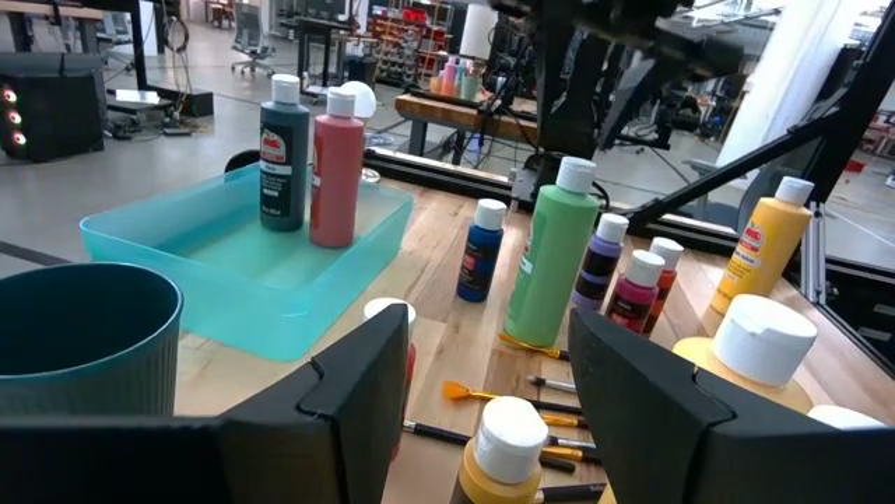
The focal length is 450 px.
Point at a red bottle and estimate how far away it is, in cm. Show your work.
Position in the image: (337, 126)
Endpoints: (333, 247), (342, 92)
Apparent span = √((342 - 333)² + (247 - 92)²) = 155 px
True span ≈ 16.8 cm
Distance = focal length × true span / apparent span = 450 × 16.8 / 155 = 48.8 cm
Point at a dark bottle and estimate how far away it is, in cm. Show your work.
Position in the image: (284, 114)
Endpoints: (284, 74), (284, 230)
Apparent span = 230 - 74 = 156 px
True span ≈ 16.9 cm
Distance = focal length × true span / apparent span = 450 × 16.9 / 156 = 48.7 cm
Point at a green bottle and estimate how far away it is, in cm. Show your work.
Position in the image: (567, 207)
Endpoints: (527, 243), (581, 258)
Apparent span = √((581 - 527)² + (258 - 243)²) = 56 px
True span ≈ 4.5 cm
Distance = focal length × true span / apparent span = 450 × 4.5 / 56 = 36.2 cm
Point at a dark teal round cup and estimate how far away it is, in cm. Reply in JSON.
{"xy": [91, 312], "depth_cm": 21.8}
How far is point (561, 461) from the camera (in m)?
0.303
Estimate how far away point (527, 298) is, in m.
0.390
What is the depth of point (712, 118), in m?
3.598
